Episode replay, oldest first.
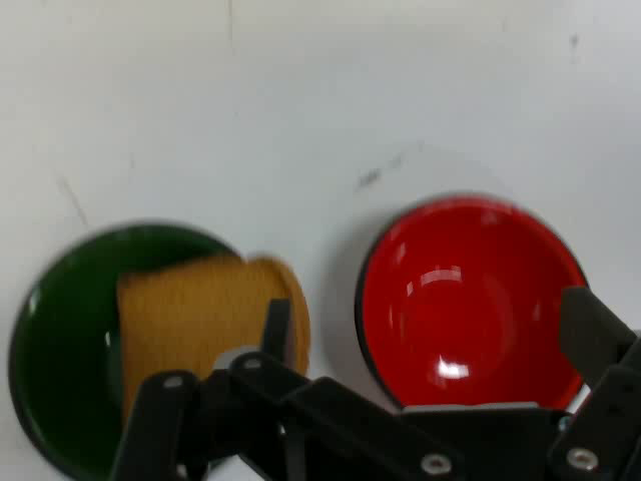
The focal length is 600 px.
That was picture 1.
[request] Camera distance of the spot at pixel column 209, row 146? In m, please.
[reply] 0.349m
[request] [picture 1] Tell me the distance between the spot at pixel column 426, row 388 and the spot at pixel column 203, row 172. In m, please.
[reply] 0.171m
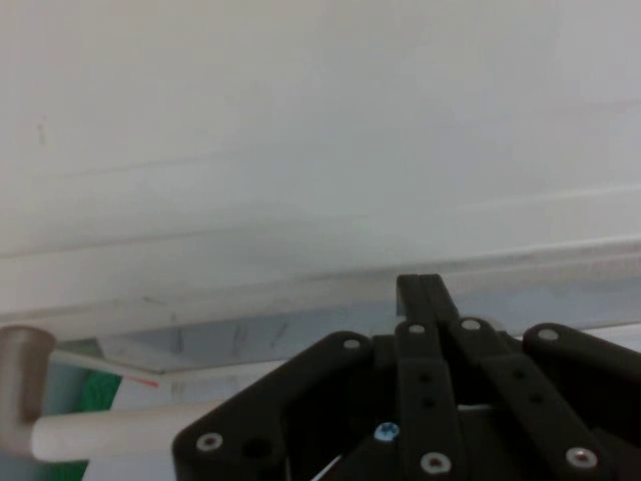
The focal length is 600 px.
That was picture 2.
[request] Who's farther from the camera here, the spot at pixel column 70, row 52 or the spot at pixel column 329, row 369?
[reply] the spot at pixel column 70, row 52
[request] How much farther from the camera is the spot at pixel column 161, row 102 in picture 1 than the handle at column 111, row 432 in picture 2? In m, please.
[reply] 0.120m
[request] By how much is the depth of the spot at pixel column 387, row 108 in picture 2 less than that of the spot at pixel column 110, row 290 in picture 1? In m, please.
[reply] 0.065m
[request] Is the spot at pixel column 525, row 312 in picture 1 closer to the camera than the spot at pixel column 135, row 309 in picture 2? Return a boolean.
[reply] false
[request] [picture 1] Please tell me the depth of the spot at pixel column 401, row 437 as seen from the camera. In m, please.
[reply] 0.100m
